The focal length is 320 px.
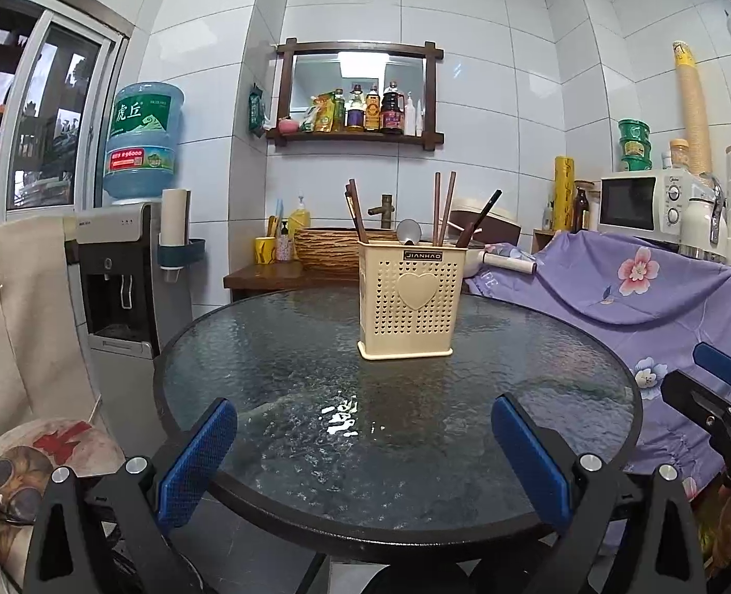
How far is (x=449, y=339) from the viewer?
0.444 m

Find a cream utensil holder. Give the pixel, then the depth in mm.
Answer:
[407, 301], 412 mm

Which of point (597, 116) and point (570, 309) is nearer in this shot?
point (570, 309)

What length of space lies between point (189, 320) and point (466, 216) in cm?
111.2

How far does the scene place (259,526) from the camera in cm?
17.4

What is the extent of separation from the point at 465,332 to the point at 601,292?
0.629 metres

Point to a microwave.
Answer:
(643, 201)

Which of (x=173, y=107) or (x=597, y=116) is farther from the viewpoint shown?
(x=597, y=116)

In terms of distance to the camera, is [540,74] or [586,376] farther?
[540,74]

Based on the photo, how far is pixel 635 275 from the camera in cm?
69.2

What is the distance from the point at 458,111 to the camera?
4.122 ft

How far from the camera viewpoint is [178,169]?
0.929m

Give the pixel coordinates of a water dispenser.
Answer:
(125,269)

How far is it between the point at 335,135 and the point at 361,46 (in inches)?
19.53

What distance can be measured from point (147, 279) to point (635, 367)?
133.2 centimetres

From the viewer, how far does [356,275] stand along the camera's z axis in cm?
102.8

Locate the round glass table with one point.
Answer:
[273, 372]

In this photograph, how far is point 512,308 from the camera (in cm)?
71.9

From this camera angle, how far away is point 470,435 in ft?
0.877

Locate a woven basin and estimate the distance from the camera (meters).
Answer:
(327, 250), 0.995 meters

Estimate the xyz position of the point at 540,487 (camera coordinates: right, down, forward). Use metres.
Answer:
(0.050, 0.053, 0.068)

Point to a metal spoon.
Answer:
(409, 230)

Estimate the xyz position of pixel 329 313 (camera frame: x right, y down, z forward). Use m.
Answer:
(-0.071, 0.033, 0.625)
